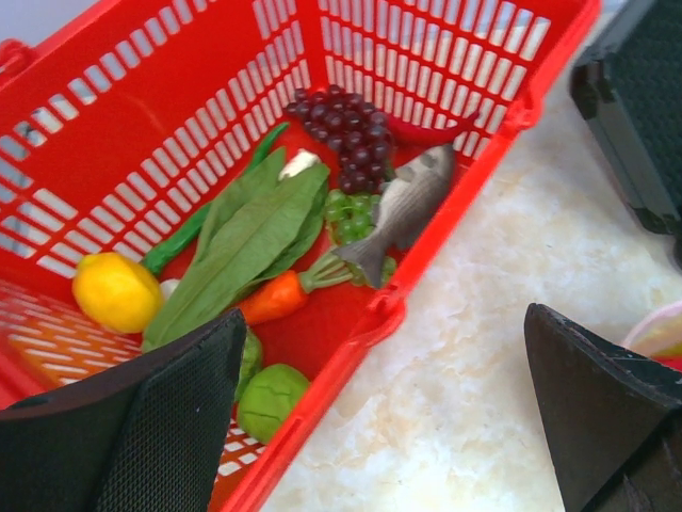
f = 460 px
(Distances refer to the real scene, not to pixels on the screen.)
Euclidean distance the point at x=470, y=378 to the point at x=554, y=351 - 14 in
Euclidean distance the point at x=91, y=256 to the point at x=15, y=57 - 7 in
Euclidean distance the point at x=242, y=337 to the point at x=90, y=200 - 13 in
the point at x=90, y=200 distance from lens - 17 in
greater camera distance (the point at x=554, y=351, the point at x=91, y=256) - the point at x=91, y=256
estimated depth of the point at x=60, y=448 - 3 in
